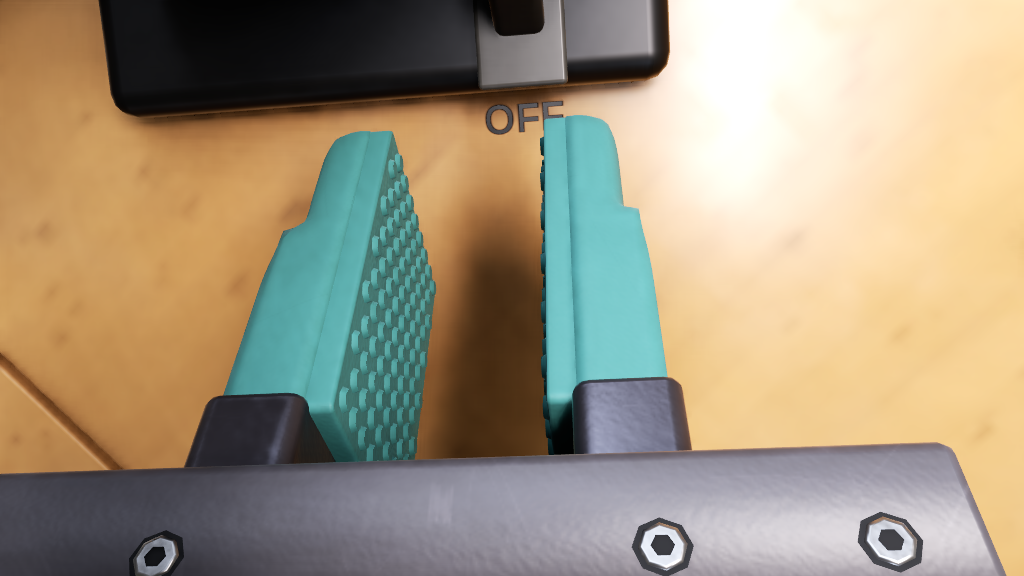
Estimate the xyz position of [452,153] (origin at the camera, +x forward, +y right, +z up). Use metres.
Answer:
(0.168, -0.013, 0.030)

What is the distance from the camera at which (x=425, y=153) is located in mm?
168

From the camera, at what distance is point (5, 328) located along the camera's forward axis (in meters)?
0.18

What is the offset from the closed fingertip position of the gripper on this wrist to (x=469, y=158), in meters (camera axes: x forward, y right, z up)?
(0.037, -0.004, 0.016)

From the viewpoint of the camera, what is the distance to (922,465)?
64mm

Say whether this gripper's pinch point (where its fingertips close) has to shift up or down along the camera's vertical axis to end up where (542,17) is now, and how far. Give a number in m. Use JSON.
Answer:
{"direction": "up", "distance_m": 0.039}

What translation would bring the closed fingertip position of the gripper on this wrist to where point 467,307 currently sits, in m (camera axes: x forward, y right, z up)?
(0.041, -0.005, -0.017)

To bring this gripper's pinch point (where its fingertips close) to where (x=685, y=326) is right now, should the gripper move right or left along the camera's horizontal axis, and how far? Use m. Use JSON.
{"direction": "right", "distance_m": 0.044}

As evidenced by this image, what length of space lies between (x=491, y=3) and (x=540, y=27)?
0.01 meters

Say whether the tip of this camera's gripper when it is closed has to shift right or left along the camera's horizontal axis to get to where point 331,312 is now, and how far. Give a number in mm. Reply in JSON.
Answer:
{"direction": "left", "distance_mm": 17}

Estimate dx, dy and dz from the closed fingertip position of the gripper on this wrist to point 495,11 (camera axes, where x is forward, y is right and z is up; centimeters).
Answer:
(1.1, 0.2, 3.9)

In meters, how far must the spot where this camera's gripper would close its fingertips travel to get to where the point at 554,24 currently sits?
0.04

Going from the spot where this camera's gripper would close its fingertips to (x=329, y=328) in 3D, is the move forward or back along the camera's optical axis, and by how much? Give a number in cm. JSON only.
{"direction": "back", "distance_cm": 4.0}

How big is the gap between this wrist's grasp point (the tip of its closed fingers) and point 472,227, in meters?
0.04

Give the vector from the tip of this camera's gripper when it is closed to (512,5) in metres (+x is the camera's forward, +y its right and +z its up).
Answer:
(0.010, 0.005, 0.040)

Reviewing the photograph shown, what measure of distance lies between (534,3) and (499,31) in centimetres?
1.1

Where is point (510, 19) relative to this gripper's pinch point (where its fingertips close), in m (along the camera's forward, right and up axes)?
(0.013, 0.005, 0.038)

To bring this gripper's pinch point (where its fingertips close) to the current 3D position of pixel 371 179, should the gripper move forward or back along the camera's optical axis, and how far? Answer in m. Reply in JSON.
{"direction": "back", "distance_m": 0.021}

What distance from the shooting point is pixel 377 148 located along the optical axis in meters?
0.11
